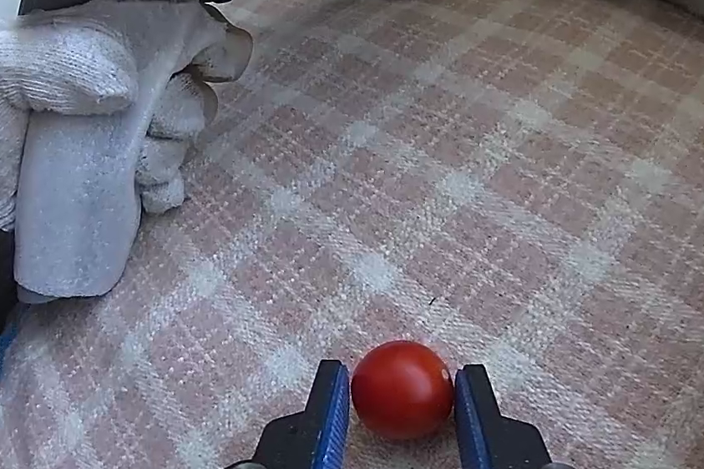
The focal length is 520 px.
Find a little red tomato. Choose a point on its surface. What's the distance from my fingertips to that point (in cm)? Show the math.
Where the fingertips would meet: pixel (399, 389), depth ≈ 12.9 cm
Little red tomato: pixel (402, 400), depth ≈ 11.4 cm
Ahead = object depth - fingertip depth = 11.4 - 12.9 = -1.5 cm
Right of the fingertips ≈ 0.1 cm
Down from the fingertips ≈ -0.2 cm
Distance = √(ahead² + right² + down²) = √((-1.5)² + 0.1² + (-0.2)²) = 1.5 cm
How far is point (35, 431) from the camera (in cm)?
15.3
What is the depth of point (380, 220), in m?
0.167
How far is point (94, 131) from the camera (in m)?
0.146
